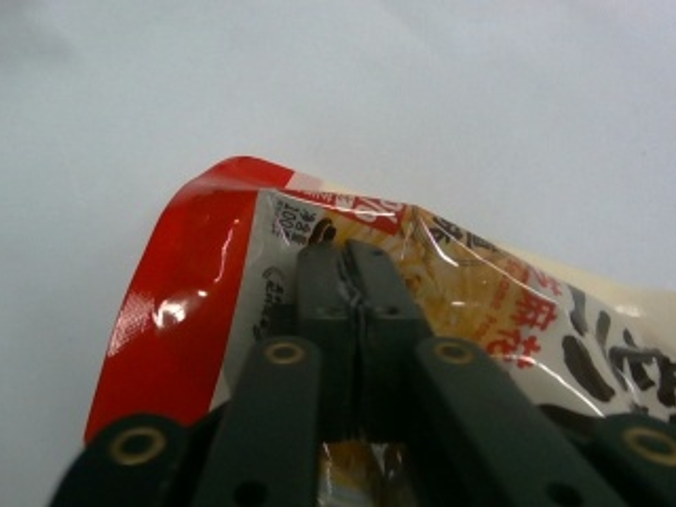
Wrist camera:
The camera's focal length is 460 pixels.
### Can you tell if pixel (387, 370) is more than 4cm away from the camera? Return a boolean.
True

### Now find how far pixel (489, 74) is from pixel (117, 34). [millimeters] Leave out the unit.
127

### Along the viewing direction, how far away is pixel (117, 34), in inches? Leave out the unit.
6.0

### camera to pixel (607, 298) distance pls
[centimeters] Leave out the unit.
10.8

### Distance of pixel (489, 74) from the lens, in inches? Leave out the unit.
6.0

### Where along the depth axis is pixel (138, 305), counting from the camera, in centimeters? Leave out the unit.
8.6

